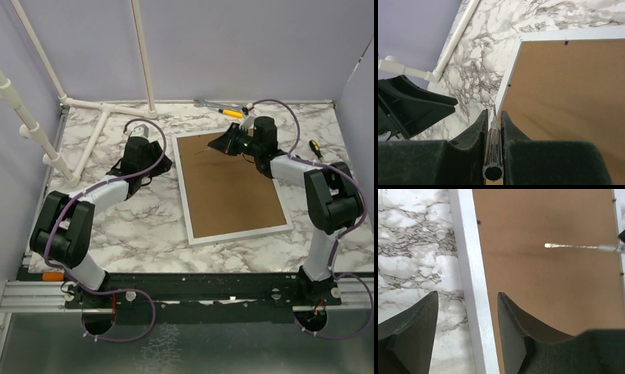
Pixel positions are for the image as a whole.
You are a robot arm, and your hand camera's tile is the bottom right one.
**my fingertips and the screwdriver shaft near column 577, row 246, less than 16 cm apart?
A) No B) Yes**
A

